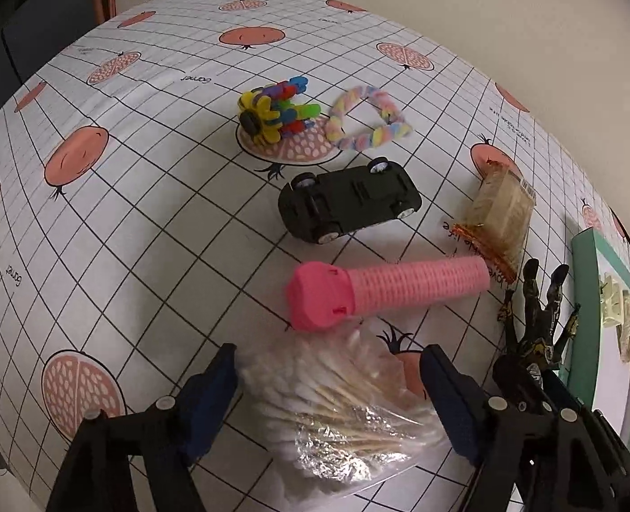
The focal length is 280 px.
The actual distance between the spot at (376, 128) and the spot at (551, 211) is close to 7.9 inches.
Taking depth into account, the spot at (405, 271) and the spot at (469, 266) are 1.6 inches apart.
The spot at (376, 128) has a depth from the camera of 7.4 inches.
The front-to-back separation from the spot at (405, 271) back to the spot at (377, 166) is 0.8 inches.
